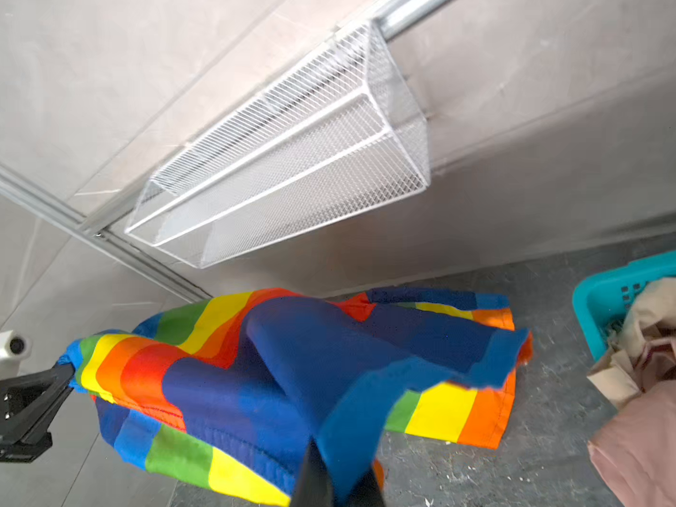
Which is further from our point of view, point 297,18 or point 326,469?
point 297,18

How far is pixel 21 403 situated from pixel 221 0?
0.45 meters

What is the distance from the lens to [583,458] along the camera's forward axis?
37.3cm

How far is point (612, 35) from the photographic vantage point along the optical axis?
282 millimetres

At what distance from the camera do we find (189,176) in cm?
50.8

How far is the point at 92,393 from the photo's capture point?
0.957 ft

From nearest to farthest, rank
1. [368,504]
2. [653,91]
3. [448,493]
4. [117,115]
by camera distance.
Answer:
[368,504] < [653,91] < [448,493] < [117,115]

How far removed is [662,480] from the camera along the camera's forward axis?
0.813 feet

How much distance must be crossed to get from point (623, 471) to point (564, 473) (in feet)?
0.48

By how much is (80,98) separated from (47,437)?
1.367 feet

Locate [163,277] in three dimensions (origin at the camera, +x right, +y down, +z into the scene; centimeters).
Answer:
(-46.3, 5.8, 85.7)

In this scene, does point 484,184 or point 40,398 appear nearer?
point 40,398

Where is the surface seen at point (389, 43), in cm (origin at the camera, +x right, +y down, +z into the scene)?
(5.3, -20.6, 33.0)

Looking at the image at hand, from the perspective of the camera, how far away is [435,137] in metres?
0.39

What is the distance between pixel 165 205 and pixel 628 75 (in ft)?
1.90

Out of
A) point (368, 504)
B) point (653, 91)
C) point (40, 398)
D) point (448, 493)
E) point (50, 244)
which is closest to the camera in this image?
point (368, 504)

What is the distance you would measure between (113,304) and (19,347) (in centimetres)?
39.1

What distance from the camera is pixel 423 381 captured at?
0.10 metres

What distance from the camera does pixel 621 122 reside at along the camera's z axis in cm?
33.9

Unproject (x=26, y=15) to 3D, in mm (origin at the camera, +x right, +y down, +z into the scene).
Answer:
(-370, -267, 377)

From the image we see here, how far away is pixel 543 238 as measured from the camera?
1.610 feet

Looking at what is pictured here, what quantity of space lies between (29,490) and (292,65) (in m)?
0.84

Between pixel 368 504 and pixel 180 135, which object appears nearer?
pixel 368 504
